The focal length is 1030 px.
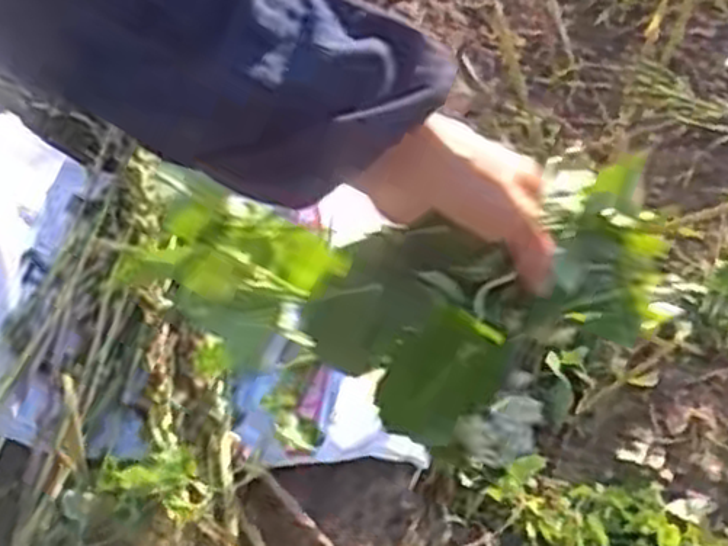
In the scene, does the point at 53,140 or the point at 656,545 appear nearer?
the point at 656,545

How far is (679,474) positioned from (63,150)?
1.056 metres

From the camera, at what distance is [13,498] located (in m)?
1.399

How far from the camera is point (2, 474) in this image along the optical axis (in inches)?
55.52

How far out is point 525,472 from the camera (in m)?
1.320

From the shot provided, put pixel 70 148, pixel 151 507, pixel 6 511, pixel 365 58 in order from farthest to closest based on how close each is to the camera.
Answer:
pixel 70 148 > pixel 6 511 > pixel 151 507 > pixel 365 58

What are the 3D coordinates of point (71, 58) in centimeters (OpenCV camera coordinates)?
(-11.7, -8.6, 41.6)

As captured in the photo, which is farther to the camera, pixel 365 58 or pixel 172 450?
pixel 172 450

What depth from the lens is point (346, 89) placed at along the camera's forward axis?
43.3 cm

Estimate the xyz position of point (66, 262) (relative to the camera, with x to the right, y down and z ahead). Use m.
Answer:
(-0.439, -0.016, 1.530)

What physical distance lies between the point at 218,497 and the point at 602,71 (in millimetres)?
1055

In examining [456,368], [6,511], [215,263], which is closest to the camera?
[456,368]

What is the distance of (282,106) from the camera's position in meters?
0.426

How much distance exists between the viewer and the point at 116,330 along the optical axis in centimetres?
140.7

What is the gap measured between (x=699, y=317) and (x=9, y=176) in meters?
1.044

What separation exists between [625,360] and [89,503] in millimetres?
745

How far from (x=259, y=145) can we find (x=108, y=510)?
0.925 m

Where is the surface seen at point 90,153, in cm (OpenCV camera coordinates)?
(-44.5, -19.6, 169.2)

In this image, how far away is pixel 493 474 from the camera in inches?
52.00

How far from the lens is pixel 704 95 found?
1767 mm

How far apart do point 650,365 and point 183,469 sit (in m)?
0.651

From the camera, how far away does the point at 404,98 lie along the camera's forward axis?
435mm

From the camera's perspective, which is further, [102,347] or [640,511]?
[102,347]
